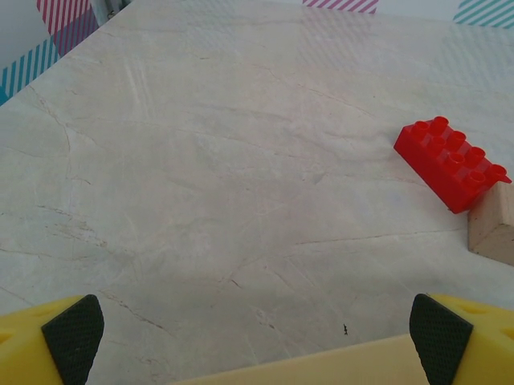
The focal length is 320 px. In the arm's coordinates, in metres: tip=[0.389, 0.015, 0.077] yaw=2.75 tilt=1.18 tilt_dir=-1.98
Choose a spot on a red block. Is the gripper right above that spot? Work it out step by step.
Red block: at (454, 168)
Going straight down, the gripper lands at: (248, 363)
Offset right in the image: about 0.122 m
Offset up in the image: about 0.099 m
Image right, in the arm's axes = (cos(yaw), sin(yaw)) = (cos(2.75), sin(2.75)) = (-0.924, 0.382)
Image up, in the arm's axes = (-sin(yaw), cos(yaw)) = (-0.382, -0.924)
Move = offset right * image right + offset up * image up = 0.122 * (-0.924, 0.382) + 0.099 * (-0.382, -0.924) = (-0.151, -0.045) m
Goal = tip + move = (0.389, 0.015) + (-0.151, -0.045) = (0.238, -0.030) m
Length of the move = sqrt((-0.151)^2 + (-0.045)^2) = 0.158 m
Lined up (within 0.02 m)? 0.158 >= 0.02, so no
